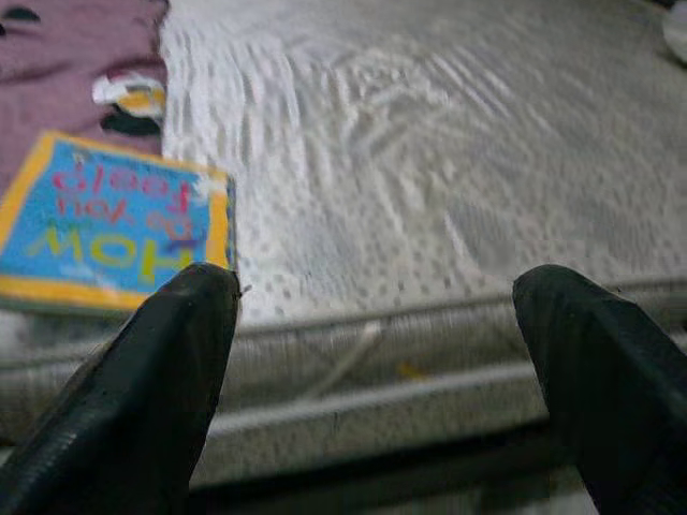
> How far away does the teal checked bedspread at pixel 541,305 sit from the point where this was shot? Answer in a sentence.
I don't see the teal checked bedspread anywhere in the frame.
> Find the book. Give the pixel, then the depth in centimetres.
113,219, 34.0 centimetres
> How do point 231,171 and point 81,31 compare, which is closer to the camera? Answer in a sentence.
Point 231,171 is closer to the camera.
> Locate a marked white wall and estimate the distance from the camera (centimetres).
I don't see the marked white wall anywhere in the frame.
